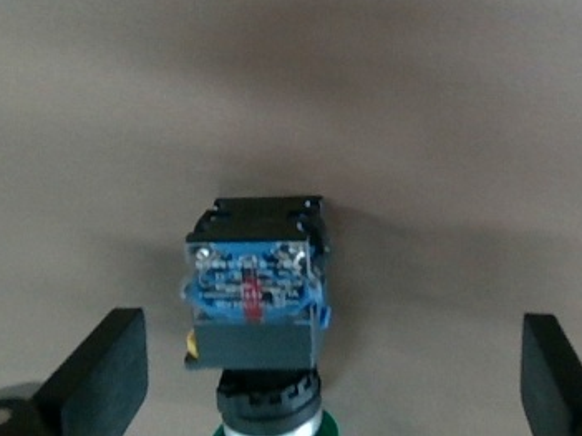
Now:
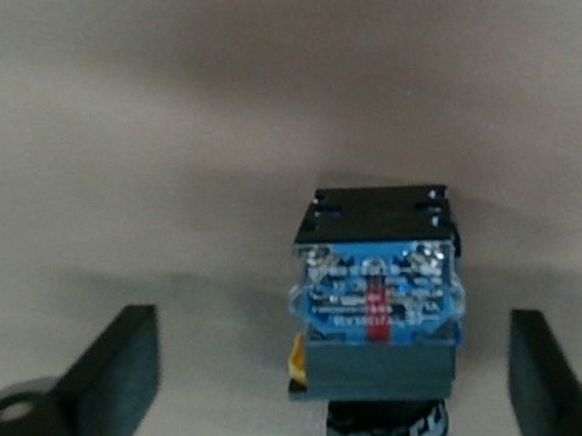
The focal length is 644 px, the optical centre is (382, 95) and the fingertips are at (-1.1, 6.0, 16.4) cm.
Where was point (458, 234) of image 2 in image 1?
[320, 235]
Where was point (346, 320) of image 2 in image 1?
[227, 304]
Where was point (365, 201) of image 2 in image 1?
[249, 208]
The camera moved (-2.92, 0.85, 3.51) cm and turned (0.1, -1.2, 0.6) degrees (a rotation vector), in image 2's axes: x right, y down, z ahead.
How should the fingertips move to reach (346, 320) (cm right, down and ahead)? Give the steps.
In image 1: (227, 304)
Lens distortion: small
With the camera's turn undone = (227, 304) rotated by (-0.1, 1.2, -0.6) degrees = (243, 306)
Disparity in x = 243 − 346 = -103 px
Pixels from centre = 243 − 382 = -139 px
Depth = (focal length × move right − pixels from centre × move ahead) / disparity = (644 × (-2.92) − (-139) × 3.51) / (-103) = (-1880.48 − (-487.89)) / (-103) = -1392.59 / (-103) = 13.5 cm
Right of the camera = (x − centre x) × depth / focal length = (346 − 382) × 13.5 / 644 = -0.8 cm
Down from the camera = (y − centre y) × depth / focal length = (320 − 95) × 13.5 / 644 = 4.7 cm
From the fingertips = (right, down, depth) − fingertips = (-0.8, 4.7, 13.5) − (-1.1, 6.0, 16.4) = (0.3, -1.3, -2.9) cm
Between the fingers? maybe
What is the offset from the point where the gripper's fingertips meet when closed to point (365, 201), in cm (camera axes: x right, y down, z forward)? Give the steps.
In image 1: (249, 208)
Lens distortion: small
With the camera's turn undone = (249, 208) rotated by (-0.1, 1.2, -0.6) degrees = (264, 210)
Disparity in x = 264 − 365 = -101 px
Pixels from centre = 264 − 382 = -118 px
Depth = (focal length × move right − pixels from centre × move ahead) / disparity = (644 × (-2.92) − (-118) × 3.51) / (-101) = (-1880.48 − (-414.18)) / (-101) = -1466.3 / (-101) = 14.5 cm
Right of the camera = (x − centre x) × depth / focal length = (365 − 382) × 14.5 / 644 = -0.4 cm
Down from the camera = (y − centre y) × depth / focal length = (201 − 95) × 14.5 / 644 = 2.4 cm
From the fingertips = (right, down, depth) − fingertips = (-0.4, 2.4, 14.5) − (-1.1, 6.0, 16.4) = (0.7, -3.6, -1.9) cm
Between the fingers? no
